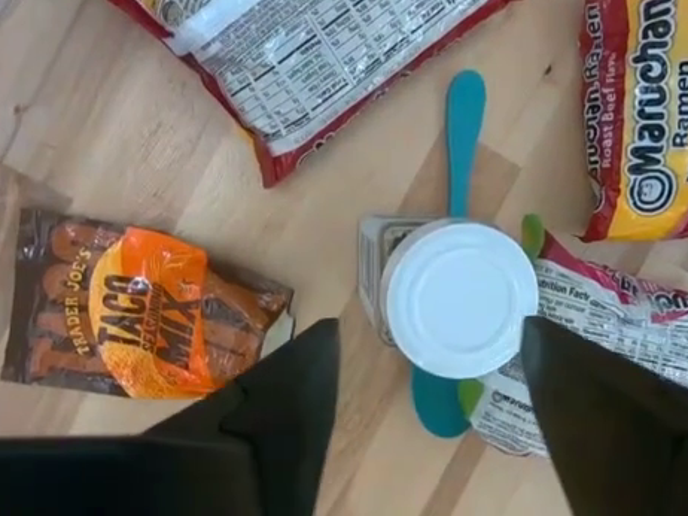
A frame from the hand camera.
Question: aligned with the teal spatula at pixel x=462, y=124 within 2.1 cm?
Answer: No.

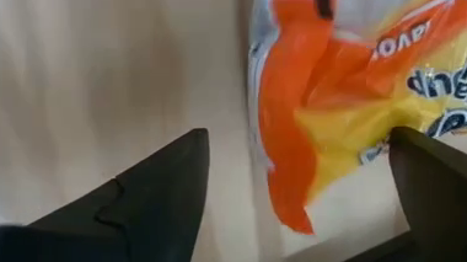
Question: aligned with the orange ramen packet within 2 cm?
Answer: No.

